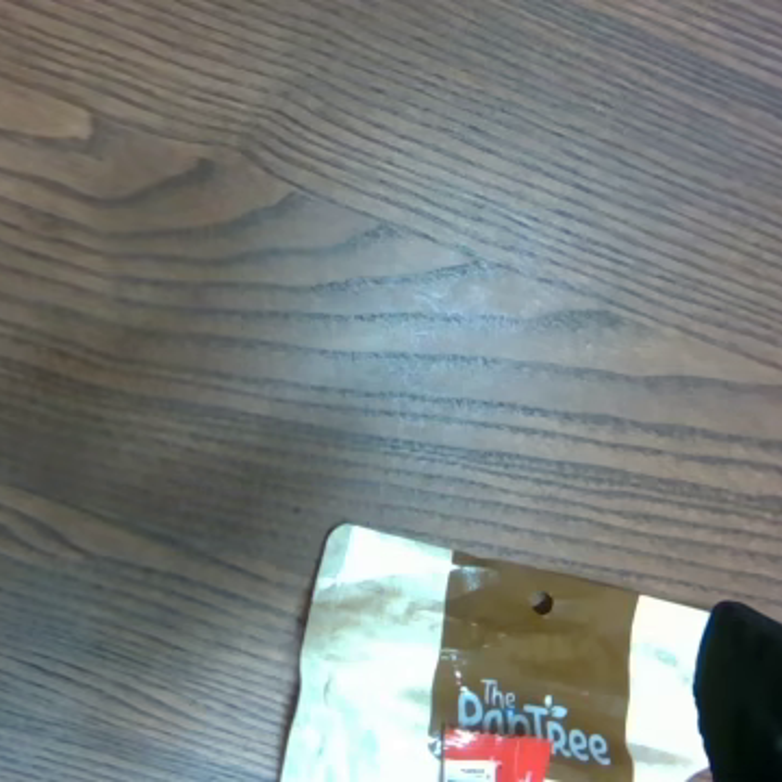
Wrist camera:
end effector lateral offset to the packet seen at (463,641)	Right: 5.3 centimeters
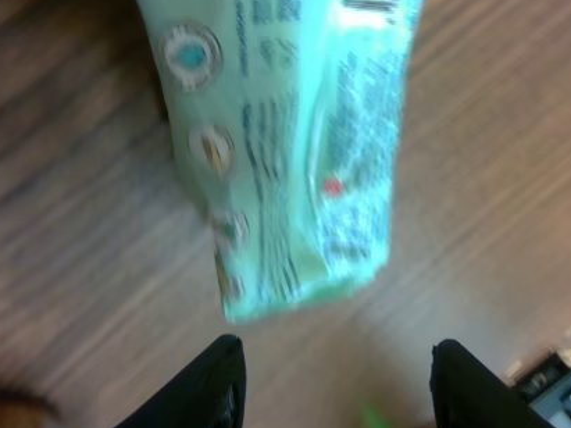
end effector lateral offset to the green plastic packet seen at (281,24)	Left: 1.3 centimeters
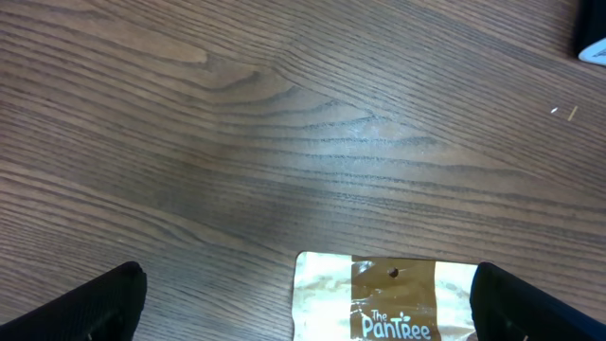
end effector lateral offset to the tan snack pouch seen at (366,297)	Right: 5.2 centimeters
